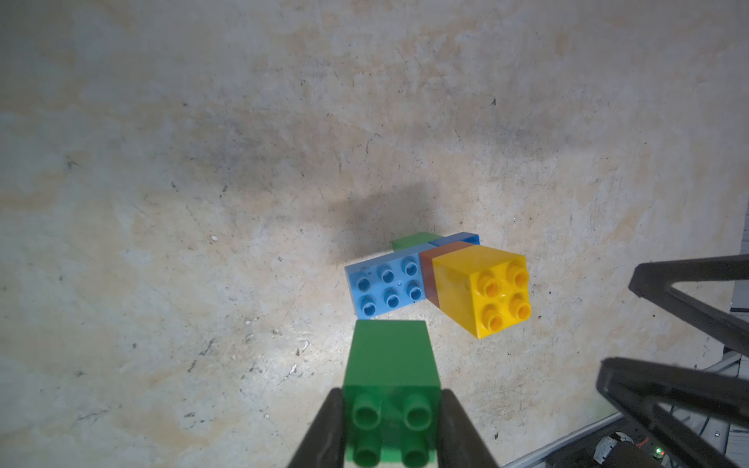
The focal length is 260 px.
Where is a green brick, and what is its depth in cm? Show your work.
Location: (391, 381)
Edge pixels: (343, 392), (439, 395)
Size in pixels = sqrt((439 - 343)**2 + (395 - 392)**2) = 96 px
Real size ~ 2.8 cm
Depth = focal length * real size / size in pixels = 260 * 2.8 / 96 = 7.6 cm
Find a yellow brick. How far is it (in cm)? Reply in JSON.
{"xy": [480, 273], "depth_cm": 12.0}
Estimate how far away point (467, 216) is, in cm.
24.4
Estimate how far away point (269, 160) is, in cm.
18.9
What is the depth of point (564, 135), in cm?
26.2
